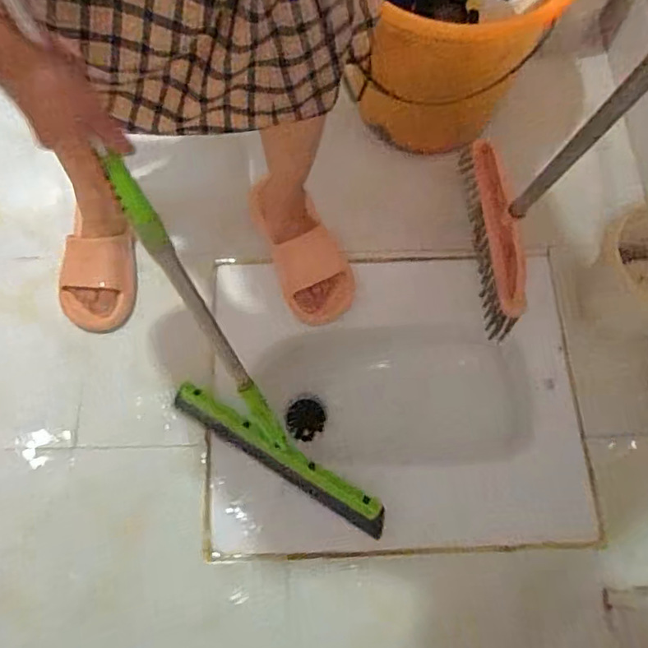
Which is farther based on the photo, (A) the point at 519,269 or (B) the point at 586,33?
(B) the point at 586,33

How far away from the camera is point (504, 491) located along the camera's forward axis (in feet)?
2.730

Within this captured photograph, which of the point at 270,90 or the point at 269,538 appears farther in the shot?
the point at 269,538

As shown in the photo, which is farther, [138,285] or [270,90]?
[138,285]

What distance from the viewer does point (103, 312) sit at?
2.742 feet

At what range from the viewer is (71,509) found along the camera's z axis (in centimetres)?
79.0

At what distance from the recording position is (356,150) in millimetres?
903

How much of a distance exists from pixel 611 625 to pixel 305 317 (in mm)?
563

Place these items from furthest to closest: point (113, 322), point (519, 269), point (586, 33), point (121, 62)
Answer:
point (586, 33)
point (113, 322)
point (519, 269)
point (121, 62)

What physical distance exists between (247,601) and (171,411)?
0.890 ft

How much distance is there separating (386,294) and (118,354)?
429 mm

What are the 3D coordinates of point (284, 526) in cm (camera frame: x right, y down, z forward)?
(-5.2, 27.2, 76.7)

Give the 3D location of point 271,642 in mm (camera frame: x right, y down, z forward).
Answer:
(-65, 399, 716)

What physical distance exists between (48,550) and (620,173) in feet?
3.457

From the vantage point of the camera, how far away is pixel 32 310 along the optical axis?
2.990 ft

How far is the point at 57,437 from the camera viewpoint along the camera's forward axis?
0.824 meters

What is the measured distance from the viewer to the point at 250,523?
762mm

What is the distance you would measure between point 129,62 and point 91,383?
1.565 feet

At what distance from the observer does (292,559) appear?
2.437ft

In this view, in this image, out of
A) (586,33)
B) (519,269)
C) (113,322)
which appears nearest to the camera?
(519,269)

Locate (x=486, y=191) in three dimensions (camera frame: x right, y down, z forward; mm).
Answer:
(225, -184, 786)

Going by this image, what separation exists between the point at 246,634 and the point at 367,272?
1.796 feet

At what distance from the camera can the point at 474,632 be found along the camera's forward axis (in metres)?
0.771
